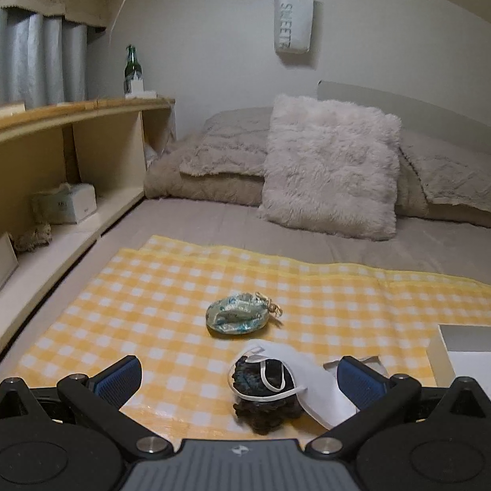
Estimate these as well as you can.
**What depth would a depth sensor at the camera report for the green patterned pouch seen at (235, 314)?
(a) 6.3 cm (b) 11.6 cm (c) 39.3 cm (d) 21.4 cm**
c

**Check whether the green patterned pouch seen at (235, 314) measures more than 4.4 cm from side to side.
(a) No (b) Yes**
b

**Is the yellow checked cloth seen at (169, 300) or the fluffy pillow seen at (331, 169) the nearer one?
(a) the fluffy pillow (b) the yellow checked cloth**
b

**Which lies at the greater depth: the green bottle seen at (132, 66) or the white face mask seen at (303, 373)?
(a) the white face mask (b) the green bottle**
b

**For the log: distance between the green bottle seen at (132, 66) and the tissue box seen at (68, 203)?
(a) 37.9 cm (b) 69.5 cm**
b

